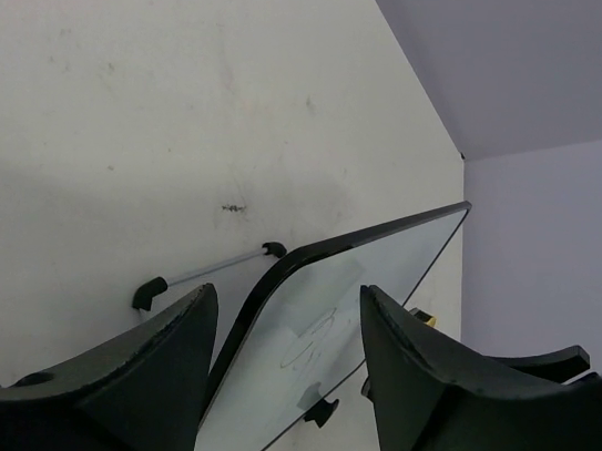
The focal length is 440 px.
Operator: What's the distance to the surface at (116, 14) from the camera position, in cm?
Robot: 28.3 centimeters
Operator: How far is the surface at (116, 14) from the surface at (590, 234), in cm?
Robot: 91.2 centimeters
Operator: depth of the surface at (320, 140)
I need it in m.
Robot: 0.484 meters
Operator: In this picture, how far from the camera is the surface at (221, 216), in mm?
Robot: 345 millimeters
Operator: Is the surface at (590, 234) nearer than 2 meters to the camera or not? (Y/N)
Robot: Y
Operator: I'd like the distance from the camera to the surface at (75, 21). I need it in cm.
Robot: 25.9 centimeters
